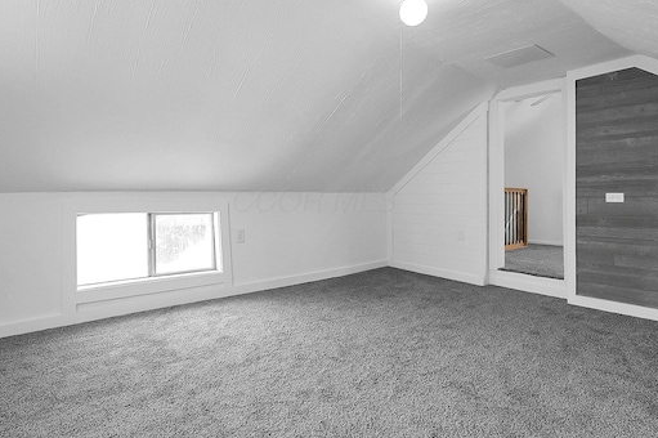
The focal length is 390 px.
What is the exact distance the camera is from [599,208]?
351 cm

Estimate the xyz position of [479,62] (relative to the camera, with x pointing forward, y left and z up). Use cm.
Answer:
(341, -133, 139)

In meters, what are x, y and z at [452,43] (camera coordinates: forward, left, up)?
(2.93, -0.94, 1.35)

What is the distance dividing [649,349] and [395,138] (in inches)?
105

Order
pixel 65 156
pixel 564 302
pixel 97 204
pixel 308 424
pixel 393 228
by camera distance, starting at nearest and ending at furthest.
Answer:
1. pixel 308 424
2. pixel 65 156
3. pixel 97 204
4. pixel 564 302
5. pixel 393 228

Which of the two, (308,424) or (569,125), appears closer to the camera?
(308,424)

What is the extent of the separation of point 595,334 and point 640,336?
285 mm

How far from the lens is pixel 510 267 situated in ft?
15.9

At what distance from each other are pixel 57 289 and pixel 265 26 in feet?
8.37

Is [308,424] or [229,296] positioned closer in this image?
[308,424]

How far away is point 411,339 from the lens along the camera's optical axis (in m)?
2.78

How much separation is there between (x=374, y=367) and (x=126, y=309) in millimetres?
2238

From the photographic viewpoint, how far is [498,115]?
14.2 ft

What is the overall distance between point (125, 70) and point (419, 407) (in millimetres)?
2405

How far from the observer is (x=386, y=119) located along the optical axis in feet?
12.4

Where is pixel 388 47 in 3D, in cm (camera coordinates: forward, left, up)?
(286, -44, 130)

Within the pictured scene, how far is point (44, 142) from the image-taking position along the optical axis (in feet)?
8.13

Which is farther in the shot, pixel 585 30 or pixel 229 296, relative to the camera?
pixel 229 296

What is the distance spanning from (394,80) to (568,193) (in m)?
1.96

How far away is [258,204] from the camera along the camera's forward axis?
13.6 ft

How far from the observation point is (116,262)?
11.5ft

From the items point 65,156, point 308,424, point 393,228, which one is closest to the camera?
point 308,424

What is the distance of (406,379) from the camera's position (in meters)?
2.18
